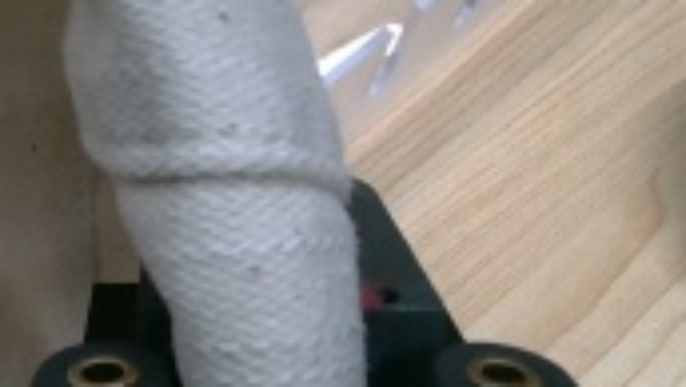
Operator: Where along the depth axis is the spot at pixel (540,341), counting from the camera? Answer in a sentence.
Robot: The range from the camera to the spot at pixel (540,341) is 10.6 inches.
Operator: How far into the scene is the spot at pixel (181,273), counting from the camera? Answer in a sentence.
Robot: From where the picture was taken, the spot at pixel (181,273) is about 2.9 inches away.
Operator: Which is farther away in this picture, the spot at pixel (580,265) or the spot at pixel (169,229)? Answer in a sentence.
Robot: Seen from the camera, of the spot at pixel (580,265) and the spot at pixel (169,229) the further one is the spot at pixel (580,265).
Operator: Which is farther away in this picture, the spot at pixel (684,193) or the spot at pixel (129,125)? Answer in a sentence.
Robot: Ranking the spot at pixel (684,193) and the spot at pixel (129,125) by depth, the farther comes out as the spot at pixel (684,193).
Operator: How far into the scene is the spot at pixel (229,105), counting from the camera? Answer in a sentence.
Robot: The spot at pixel (229,105) sits 2.8 inches from the camera.
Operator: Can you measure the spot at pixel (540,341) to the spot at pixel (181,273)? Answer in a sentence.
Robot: The actual distance between the spot at pixel (540,341) and the spot at pixel (181,273) is close to 8.3 inches.
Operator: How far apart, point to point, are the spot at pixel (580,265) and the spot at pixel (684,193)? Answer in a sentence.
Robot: The distance from the spot at pixel (580,265) to the spot at pixel (684,193) is 1.9 inches.
